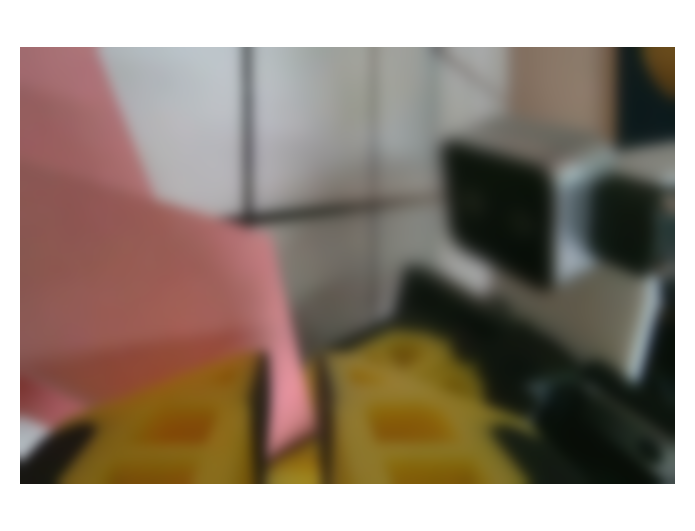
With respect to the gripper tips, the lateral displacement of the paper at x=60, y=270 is 4.8 centimeters to the left.
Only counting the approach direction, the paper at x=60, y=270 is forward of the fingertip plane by 1.1 centimeters.
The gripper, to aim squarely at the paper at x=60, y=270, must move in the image up.
